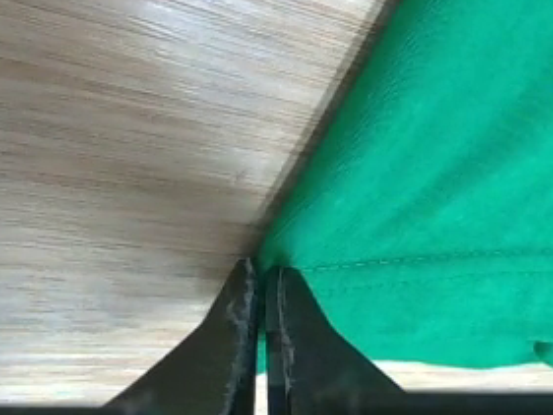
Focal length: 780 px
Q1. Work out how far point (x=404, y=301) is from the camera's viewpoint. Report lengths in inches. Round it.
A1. 7 inches

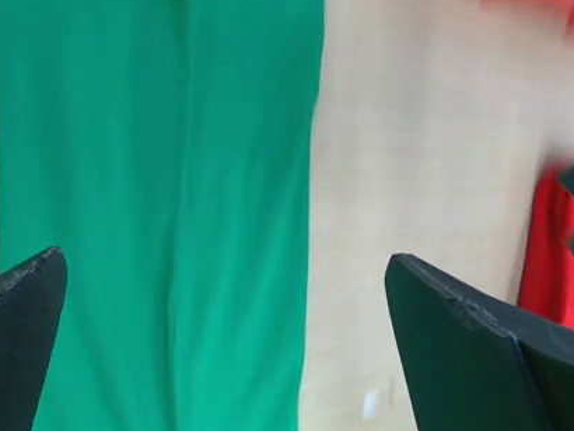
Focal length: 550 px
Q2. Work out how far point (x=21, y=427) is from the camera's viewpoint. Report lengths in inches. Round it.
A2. 5 inches

